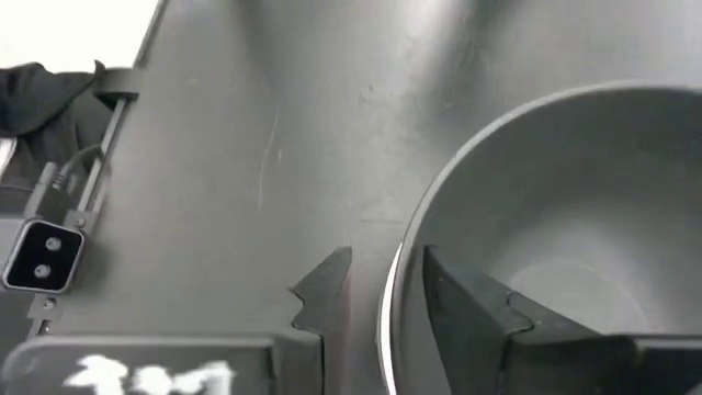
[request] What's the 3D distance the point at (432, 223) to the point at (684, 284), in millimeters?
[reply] Straight line: 115 mm.
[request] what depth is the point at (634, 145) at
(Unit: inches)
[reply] Looks like 4.8 in.
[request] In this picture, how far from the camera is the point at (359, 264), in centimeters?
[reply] I'd say 25.0 cm.
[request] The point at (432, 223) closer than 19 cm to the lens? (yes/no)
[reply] yes
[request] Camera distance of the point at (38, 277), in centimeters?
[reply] Around 22.1 cm.
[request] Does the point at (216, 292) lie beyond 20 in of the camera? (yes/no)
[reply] no
